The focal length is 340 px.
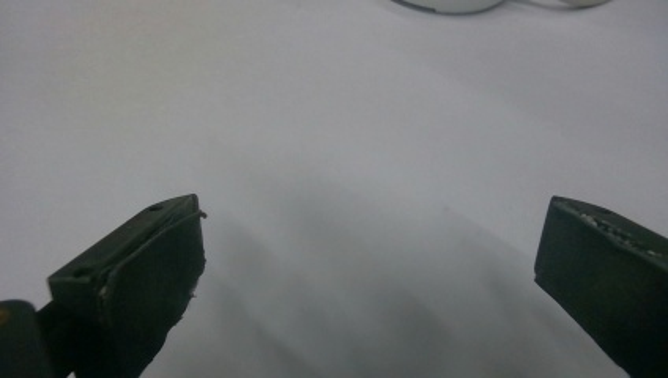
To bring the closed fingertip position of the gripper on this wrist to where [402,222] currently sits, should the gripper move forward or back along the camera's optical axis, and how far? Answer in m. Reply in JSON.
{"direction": "forward", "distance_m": 0.028}

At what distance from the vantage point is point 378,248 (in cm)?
13.3

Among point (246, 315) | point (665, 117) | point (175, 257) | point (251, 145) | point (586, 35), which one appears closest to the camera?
point (175, 257)

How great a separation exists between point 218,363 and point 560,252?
10.3 cm

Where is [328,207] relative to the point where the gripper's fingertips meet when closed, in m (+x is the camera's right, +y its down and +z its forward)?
(-0.011, -0.001, 0.031)

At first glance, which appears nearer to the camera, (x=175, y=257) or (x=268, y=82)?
(x=175, y=257)

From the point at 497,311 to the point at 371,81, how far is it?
0.130 meters

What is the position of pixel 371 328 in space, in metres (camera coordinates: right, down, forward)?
(0.013, 0.047, 0.116)

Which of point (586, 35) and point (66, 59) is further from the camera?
point (586, 35)

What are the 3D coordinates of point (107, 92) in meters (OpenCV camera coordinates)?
(-0.117, -0.051, 0.176)

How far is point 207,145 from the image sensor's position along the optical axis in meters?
0.159

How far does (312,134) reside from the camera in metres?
0.166

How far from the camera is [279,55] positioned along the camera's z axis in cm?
20.0

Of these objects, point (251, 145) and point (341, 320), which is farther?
point (251, 145)

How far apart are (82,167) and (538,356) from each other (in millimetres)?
193

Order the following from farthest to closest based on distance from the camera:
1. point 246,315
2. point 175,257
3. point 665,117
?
point 665,117 > point 246,315 > point 175,257

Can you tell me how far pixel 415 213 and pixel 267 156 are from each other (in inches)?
2.78

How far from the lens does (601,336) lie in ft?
0.234

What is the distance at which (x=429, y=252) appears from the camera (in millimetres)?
133

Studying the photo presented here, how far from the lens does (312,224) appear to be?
0.138m

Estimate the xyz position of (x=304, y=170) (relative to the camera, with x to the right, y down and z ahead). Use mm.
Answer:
(-12, -9, 153)

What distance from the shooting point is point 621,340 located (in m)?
0.067

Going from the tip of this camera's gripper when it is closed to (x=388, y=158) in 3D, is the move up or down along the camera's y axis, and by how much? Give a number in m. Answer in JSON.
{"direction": "up", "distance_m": 0.023}

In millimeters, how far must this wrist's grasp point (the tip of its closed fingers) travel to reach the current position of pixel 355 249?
25

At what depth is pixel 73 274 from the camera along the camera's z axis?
0.056 m

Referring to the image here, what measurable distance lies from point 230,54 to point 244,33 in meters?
0.022
